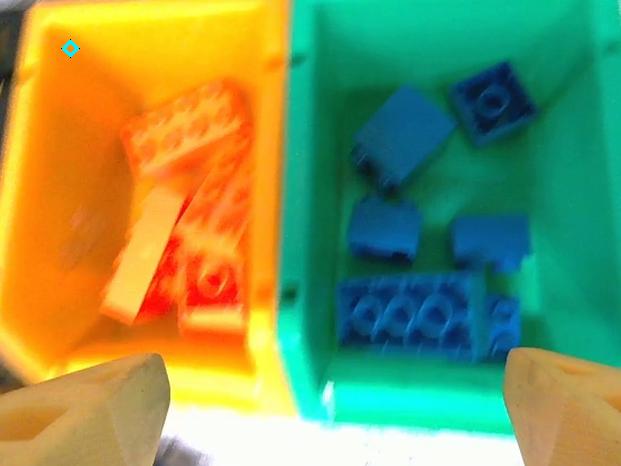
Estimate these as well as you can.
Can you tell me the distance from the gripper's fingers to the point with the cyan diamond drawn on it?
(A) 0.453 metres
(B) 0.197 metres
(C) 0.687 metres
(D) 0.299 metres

B

